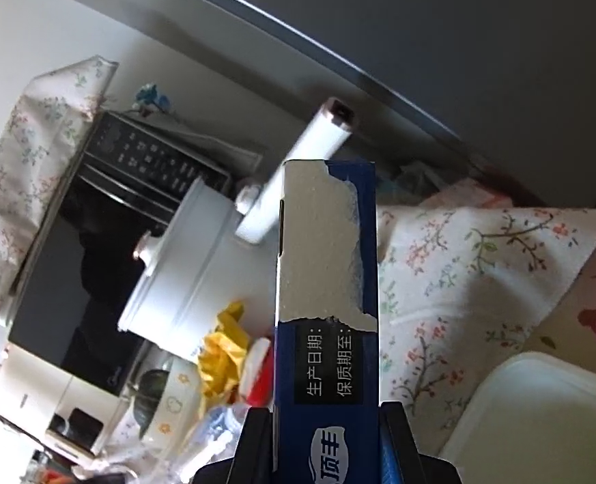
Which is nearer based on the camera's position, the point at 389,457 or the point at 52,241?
the point at 389,457

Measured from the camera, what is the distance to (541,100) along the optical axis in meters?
0.557

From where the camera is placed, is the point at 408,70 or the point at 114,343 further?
the point at 114,343

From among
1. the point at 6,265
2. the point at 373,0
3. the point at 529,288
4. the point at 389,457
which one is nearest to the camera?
the point at 389,457

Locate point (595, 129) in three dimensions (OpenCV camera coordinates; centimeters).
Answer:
(42.3, -17.1, 57.6)

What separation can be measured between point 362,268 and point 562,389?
225 mm

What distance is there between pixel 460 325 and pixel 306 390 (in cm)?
22.8

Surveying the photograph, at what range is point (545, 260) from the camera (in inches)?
11.63

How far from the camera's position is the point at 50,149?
0.752 metres

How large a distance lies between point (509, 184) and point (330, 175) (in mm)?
519

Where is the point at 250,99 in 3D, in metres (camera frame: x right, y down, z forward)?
(-0.103, -0.304, 0.981)

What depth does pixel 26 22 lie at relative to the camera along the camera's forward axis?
85.1cm

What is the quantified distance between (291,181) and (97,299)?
2.588 ft

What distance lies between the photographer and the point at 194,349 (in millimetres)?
613

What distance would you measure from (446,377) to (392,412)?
222 mm

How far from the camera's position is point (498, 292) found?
0.310 meters

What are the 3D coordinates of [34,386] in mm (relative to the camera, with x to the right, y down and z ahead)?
(-542, 283, 833)

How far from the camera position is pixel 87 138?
0.786 m

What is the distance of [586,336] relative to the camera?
30.0 centimetres

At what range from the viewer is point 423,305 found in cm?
34.0

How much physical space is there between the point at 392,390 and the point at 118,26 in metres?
0.931

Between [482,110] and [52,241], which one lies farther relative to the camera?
[52,241]

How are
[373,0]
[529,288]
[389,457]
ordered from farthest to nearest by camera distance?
[373,0] → [529,288] → [389,457]
